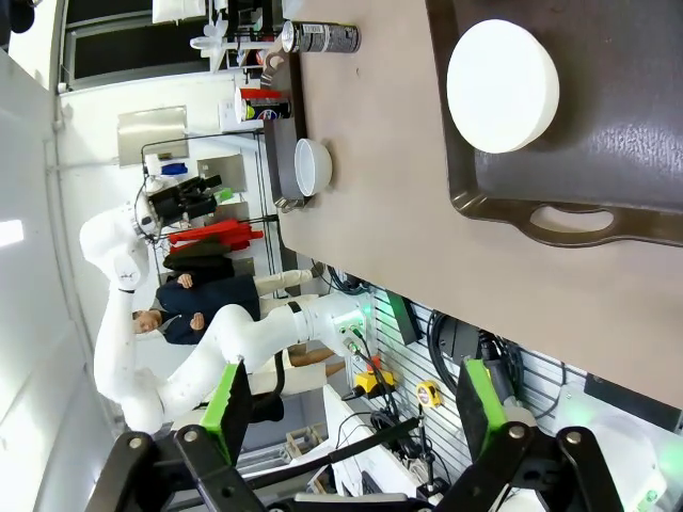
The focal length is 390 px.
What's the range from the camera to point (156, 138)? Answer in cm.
about 329 centimetres
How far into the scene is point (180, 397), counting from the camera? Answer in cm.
about 84 centimetres
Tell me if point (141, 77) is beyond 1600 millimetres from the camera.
yep
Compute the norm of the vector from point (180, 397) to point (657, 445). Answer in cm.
about 94 centimetres
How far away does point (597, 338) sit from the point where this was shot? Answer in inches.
about 11 inches
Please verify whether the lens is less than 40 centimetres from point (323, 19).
nope
